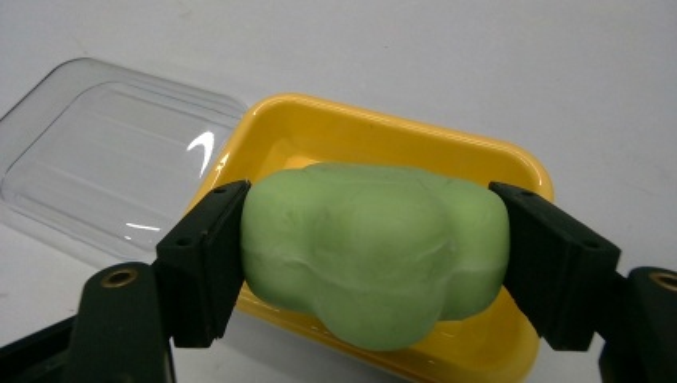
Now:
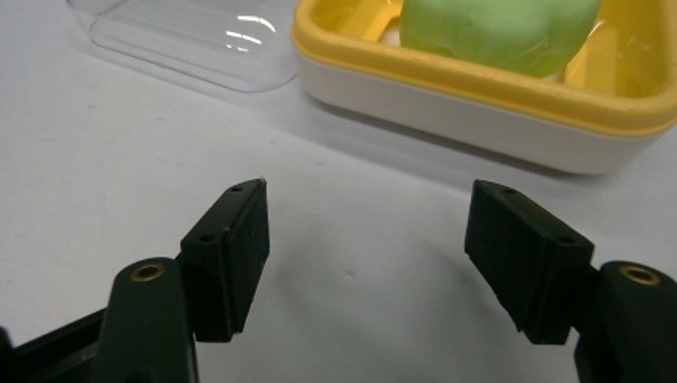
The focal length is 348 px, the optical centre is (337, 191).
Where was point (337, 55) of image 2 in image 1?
hidden
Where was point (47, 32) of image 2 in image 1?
out of view
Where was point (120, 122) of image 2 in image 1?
[30, 315]
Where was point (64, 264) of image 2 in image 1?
out of view
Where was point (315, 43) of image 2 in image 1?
hidden
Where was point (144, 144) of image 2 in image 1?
hidden
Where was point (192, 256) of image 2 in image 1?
on the gripper
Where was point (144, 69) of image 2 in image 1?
[56, 240]
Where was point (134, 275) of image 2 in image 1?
on the gripper
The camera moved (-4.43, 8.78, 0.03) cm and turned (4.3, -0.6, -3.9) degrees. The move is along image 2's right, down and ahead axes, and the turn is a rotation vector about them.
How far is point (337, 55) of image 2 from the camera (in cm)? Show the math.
In image 1: hidden, so can't triangulate
Estimated depth ≈ 11.9 cm
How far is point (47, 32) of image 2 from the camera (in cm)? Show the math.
In image 1: out of view, so can't triangulate
Estimated depth ≈ 19.1 cm
